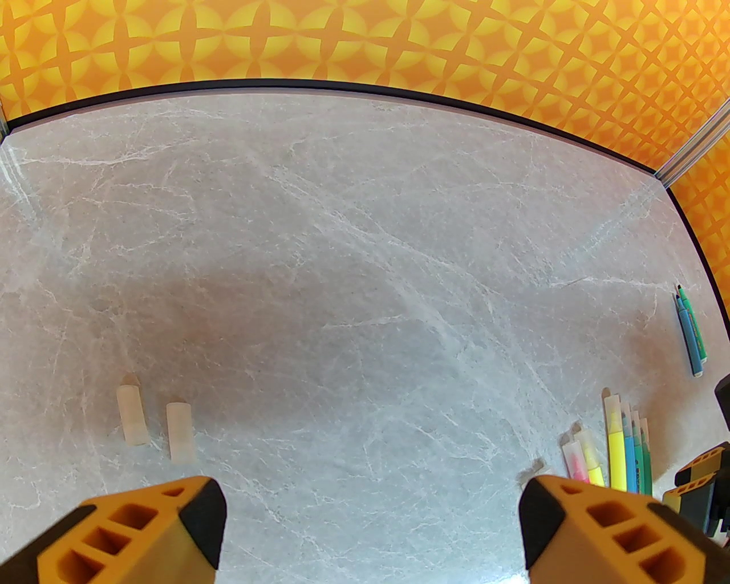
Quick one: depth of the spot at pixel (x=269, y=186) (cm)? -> 29 cm
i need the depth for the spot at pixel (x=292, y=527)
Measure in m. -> 0.20 m
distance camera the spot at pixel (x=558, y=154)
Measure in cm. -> 45 cm
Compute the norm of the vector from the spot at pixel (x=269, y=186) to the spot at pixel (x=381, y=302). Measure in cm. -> 13 cm
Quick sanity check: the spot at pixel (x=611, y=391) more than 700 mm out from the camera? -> no
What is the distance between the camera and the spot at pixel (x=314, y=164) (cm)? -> 31 cm
